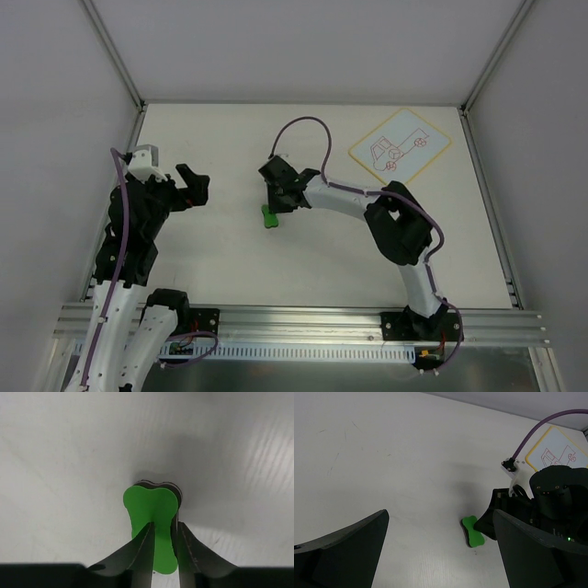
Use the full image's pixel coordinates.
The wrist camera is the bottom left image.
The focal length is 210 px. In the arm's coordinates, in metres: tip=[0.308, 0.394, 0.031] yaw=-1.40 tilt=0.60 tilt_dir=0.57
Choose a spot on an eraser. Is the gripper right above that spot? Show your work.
Eraser: at (152, 506)
Going straight down, the gripper lands at: (169, 521)
Gap right in the picture ≈ -0.012 m
Gap up in the picture ≈ 0.011 m
Picture right, in the arm's axes = (cos(yaw), sin(yaw)) = (cos(-1.40), sin(-1.40)) = (0.170, -0.985)
Picture up, in the arm's axes = (-sin(yaw), cos(yaw)) = (0.985, 0.170)
Move = gap right · picture right + gap up · picture up = -0.012 · (0.170, -0.985) + 0.011 · (0.985, 0.170) = (0.009, 0.014) m
New position = tip + move = (0.308, 0.394) + (0.009, 0.014) = (0.317, 0.408) m
Distance to move = √(0.009² + 0.014²) = 0.017 m
Lined up (within 0.02 m)? 0.017 < 0.02, so yes
